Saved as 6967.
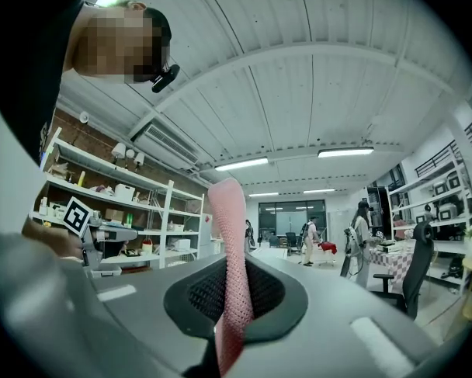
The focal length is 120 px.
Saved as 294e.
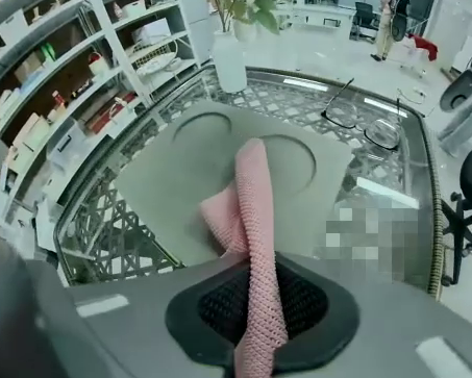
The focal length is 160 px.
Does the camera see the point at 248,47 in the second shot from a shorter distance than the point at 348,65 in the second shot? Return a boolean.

false

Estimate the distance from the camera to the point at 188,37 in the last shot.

160 cm

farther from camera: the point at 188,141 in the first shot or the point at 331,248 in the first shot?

the point at 331,248 in the first shot

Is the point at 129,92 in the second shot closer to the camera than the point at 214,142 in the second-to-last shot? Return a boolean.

true

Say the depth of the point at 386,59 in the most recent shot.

144 cm

